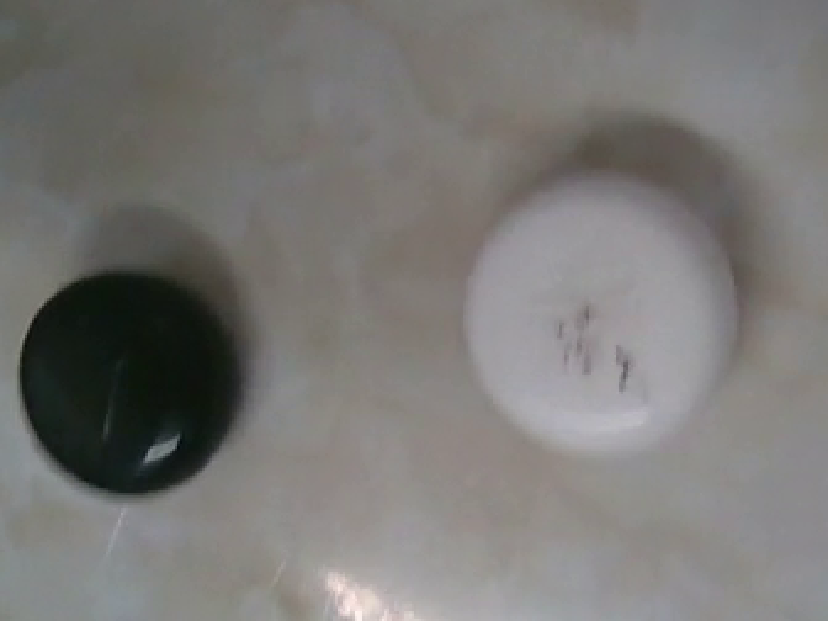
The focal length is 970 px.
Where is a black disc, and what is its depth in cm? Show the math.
Pixel: (129, 358)
Edges: (129, 274), (129, 494)
Apparent size = 494 - 274 = 220 px
True size ≈ 4.6 cm
Distance = focal length · true size / apparent size = 970 · 4.6 / 220 = 20.3 cm
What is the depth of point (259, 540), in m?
0.217
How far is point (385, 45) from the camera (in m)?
0.193
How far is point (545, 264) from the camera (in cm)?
17.0
